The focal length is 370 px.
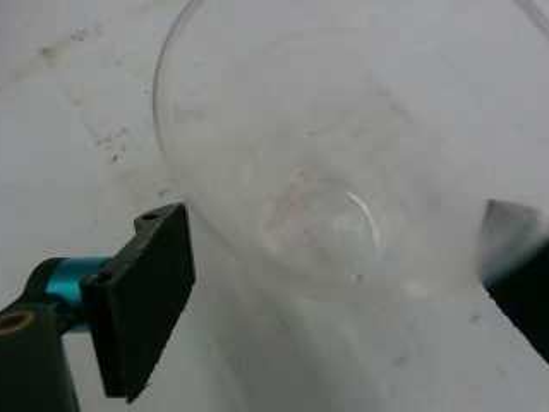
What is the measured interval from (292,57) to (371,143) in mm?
59

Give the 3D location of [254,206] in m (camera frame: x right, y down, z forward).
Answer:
(-0.008, 0.000, 0.153)

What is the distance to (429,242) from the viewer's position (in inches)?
5.70

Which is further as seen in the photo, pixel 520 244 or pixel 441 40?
pixel 441 40

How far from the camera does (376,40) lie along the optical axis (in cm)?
18.2

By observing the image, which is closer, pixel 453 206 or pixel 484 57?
pixel 453 206

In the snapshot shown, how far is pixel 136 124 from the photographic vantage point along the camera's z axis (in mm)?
170

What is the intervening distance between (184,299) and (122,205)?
0.075m

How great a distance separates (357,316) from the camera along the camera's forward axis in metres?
0.136

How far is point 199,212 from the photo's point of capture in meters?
0.154

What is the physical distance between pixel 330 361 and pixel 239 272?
46 millimetres

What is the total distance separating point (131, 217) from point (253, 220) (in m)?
0.049

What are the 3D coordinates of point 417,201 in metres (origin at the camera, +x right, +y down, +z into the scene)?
(0.059, -0.002, 0.151)

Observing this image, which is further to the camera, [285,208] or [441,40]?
[441,40]

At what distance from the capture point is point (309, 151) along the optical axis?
16.1 centimetres

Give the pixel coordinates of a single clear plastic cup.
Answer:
(362, 145)

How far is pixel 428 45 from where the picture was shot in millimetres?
181

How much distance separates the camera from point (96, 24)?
0.192m
